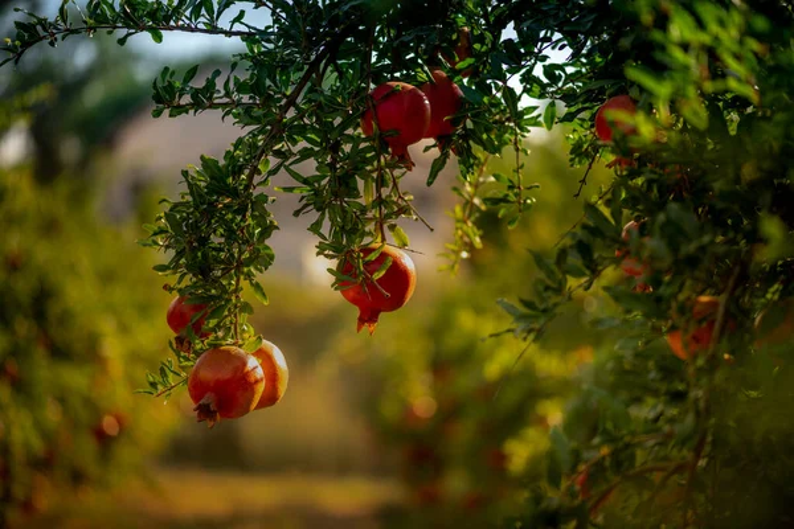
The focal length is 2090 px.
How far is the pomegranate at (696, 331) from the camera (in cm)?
235.8
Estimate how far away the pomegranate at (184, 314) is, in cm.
255.5
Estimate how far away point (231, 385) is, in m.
2.500
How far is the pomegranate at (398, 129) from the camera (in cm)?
249.4
